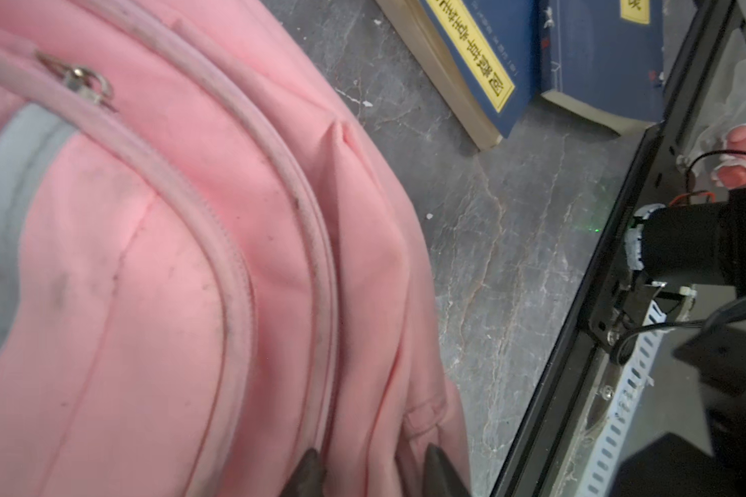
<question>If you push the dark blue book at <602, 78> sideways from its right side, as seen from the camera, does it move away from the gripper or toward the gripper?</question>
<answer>toward the gripper</answer>
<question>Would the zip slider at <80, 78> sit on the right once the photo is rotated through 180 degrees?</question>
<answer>yes</answer>
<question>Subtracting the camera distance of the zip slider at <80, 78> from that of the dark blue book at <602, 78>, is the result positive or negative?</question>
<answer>positive</answer>
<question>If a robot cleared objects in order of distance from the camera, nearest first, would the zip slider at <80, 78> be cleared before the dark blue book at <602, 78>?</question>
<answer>yes</answer>
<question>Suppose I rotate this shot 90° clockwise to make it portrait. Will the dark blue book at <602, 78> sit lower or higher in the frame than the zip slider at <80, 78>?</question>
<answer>lower</answer>
